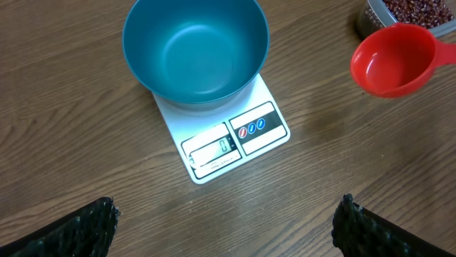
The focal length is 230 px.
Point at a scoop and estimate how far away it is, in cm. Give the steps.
Pixel: (393, 60)
Endpoints: (382, 28), (421, 86)
Size in pixels = √((421 − 382)² + (86 − 28)²) = 70 px
True size ≈ 6.3 cm
Depth = focal length × true size ÷ size in pixels = 230 × 6.3 ÷ 70 = 20.7 cm
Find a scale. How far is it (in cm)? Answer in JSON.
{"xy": [249, 143], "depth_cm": 32.1}
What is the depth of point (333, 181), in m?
0.330
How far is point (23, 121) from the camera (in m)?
0.332
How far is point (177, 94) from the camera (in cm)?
30.8
